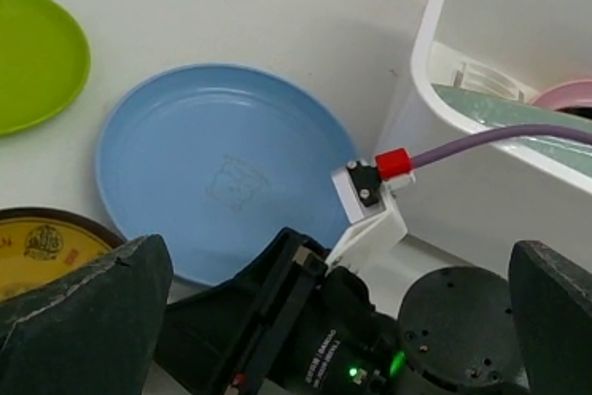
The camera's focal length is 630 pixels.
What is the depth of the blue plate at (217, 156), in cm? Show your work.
Actual size ≈ 19.8 cm
Edge pixels: (106, 205), (343, 127)
Size in the image = √((343 - 106)² + (205 - 127)²) = 250 px
Depth = focal length · actual size / size in the image = 630 · 19.8 / 250 = 49.9 cm
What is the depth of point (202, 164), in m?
0.480
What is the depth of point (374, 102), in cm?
58.5
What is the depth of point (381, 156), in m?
0.358
